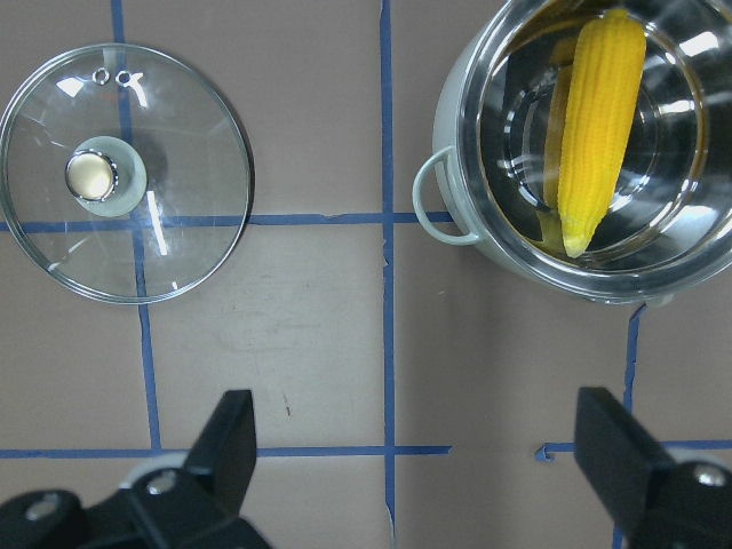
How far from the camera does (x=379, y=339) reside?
0.50m

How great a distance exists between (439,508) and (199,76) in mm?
462

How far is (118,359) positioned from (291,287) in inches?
7.07

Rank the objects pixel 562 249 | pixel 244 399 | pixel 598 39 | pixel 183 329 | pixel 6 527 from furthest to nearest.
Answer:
1. pixel 183 329
2. pixel 562 249
3. pixel 598 39
4. pixel 244 399
5. pixel 6 527

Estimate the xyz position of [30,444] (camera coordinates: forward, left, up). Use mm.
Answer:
(514, 330, -163)

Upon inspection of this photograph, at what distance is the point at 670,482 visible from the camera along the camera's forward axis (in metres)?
0.10

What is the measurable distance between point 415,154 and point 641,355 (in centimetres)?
29.0

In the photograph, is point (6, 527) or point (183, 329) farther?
point (183, 329)

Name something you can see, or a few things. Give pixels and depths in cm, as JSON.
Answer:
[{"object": "steel wall", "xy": [673, 128], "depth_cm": 42.5}]

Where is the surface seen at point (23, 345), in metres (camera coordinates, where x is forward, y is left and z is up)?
(0.502, 0.328, -0.066)

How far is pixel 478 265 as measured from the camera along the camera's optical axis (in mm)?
495

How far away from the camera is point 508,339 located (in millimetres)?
505

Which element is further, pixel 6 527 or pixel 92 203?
pixel 92 203

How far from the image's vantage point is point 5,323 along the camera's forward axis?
499 mm

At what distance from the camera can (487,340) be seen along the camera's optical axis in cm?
50.4

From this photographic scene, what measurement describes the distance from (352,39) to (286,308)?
248mm

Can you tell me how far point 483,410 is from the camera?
51.2 centimetres

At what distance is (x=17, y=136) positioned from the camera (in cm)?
46.9
